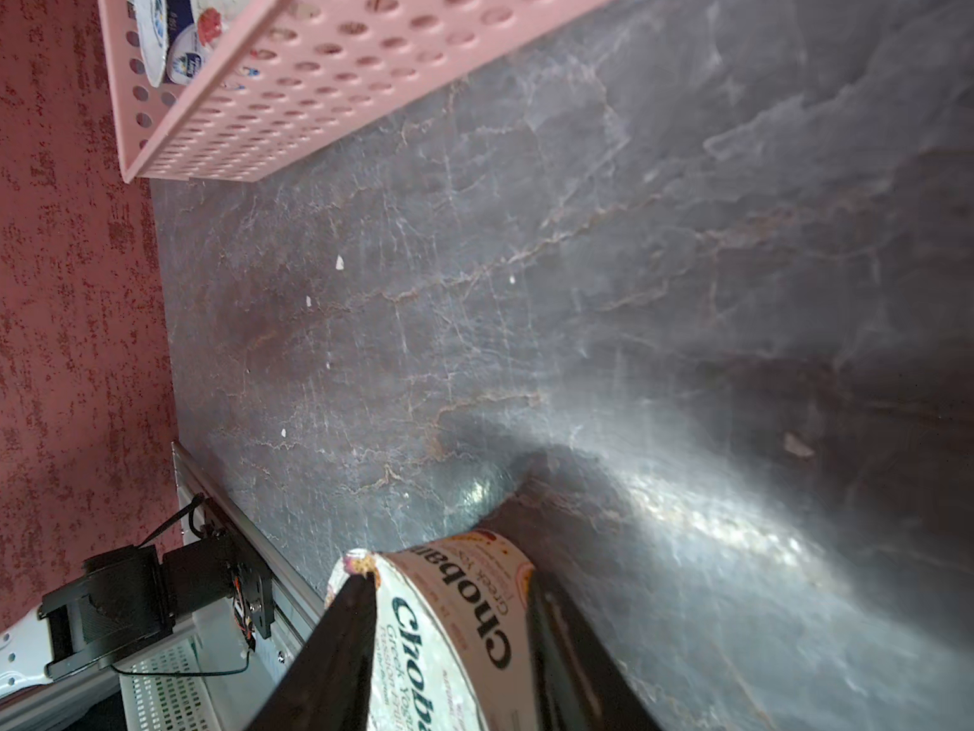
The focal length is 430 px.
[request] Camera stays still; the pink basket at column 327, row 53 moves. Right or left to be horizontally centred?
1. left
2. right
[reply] 2
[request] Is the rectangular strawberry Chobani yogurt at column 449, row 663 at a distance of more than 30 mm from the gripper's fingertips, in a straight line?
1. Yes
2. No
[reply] 1
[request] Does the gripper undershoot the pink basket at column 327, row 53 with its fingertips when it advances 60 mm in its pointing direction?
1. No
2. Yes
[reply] 2
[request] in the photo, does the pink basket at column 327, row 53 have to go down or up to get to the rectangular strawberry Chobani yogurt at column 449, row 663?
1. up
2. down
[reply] 2
